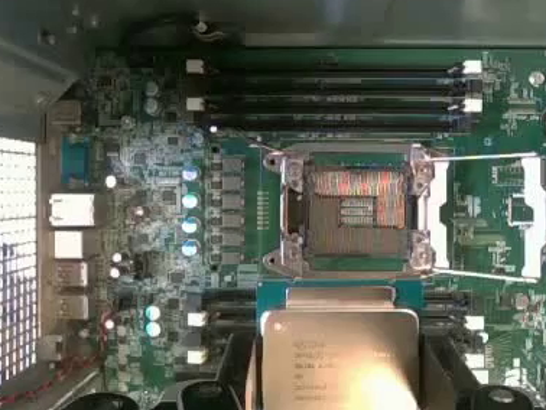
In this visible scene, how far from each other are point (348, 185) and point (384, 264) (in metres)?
0.048

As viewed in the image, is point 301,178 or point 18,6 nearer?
point 18,6

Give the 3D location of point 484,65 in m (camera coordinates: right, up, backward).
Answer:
(0.117, 0.077, -0.308)

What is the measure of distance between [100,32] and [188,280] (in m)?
0.140

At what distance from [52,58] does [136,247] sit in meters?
0.119

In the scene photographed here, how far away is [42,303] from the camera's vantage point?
298 millimetres

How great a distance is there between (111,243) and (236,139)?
9.2cm

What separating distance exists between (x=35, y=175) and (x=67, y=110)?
39 mm

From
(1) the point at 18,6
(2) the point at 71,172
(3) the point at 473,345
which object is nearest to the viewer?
(1) the point at 18,6

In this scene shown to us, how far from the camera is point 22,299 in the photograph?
278mm

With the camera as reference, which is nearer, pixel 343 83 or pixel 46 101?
pixel 46 101

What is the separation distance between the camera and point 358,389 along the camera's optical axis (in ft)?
0.454

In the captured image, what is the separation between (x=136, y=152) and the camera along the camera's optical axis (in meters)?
0.324

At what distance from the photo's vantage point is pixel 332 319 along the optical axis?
139mm

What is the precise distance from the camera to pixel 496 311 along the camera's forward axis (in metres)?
0.311

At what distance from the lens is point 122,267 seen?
0.321 metres

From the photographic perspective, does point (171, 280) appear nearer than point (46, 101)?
No

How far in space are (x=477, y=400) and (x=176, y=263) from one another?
9.40 inches

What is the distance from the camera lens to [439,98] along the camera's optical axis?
1.006ft

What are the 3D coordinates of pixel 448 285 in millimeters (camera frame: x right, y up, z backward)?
(97, -44, -313)

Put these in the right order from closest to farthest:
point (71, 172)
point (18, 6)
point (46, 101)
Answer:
1. point (18, 6)
2. point (46, 101)
3. point (71, 172)

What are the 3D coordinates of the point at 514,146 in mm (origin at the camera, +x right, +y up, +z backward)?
(134, 32, -308)

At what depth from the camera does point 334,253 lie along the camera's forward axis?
12.22 inches
